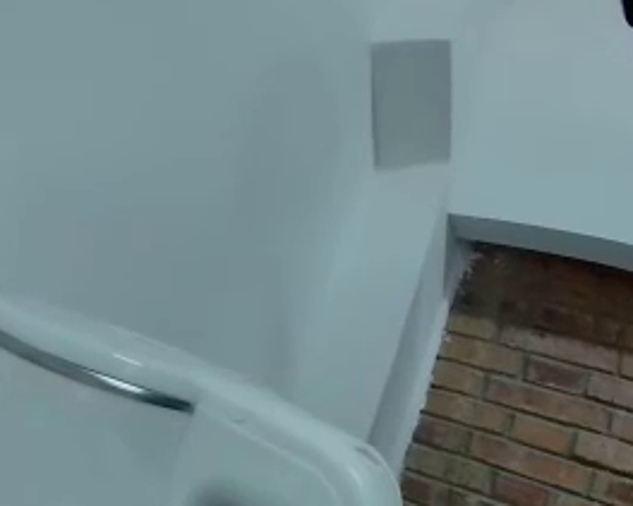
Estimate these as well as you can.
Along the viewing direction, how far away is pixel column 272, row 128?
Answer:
Pixel column 272, row 128 sits about 18.5 inches away.
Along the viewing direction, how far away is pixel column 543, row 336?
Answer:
Pixel column 543, row 336 sits about 24.4 inches away.
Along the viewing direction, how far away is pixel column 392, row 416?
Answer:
Pixel column 392, row 416 sits about 21.8 inches away.
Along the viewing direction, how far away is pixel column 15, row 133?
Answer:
Pixel column 15, row 133 sits about 8.9 inches away.
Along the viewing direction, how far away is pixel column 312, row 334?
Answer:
Pixel column 312, row 334 sits about 23.3 inches away.
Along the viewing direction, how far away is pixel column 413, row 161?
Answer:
Pixel column 413, row 161 sits about 27.3 inches away.
